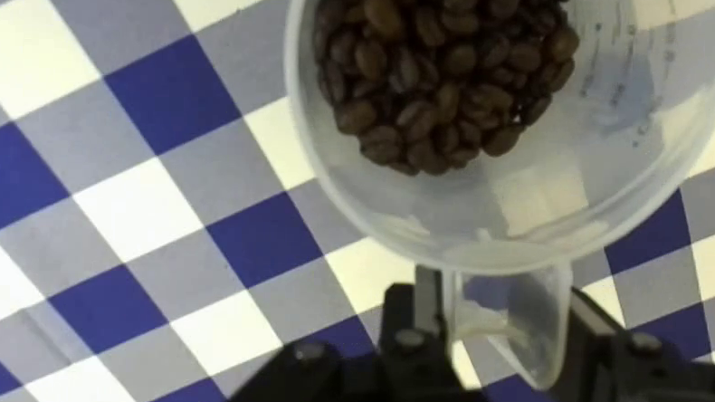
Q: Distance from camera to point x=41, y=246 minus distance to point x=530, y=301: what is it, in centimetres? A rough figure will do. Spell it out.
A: sixteen centimetres
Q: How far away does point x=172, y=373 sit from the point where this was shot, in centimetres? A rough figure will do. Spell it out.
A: thirty-six centimetres
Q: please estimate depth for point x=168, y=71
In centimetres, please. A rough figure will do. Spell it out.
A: twenty-eight centimetres
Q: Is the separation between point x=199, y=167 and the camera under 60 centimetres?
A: yes
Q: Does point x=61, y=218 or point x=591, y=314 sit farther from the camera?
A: point x=61, y=218
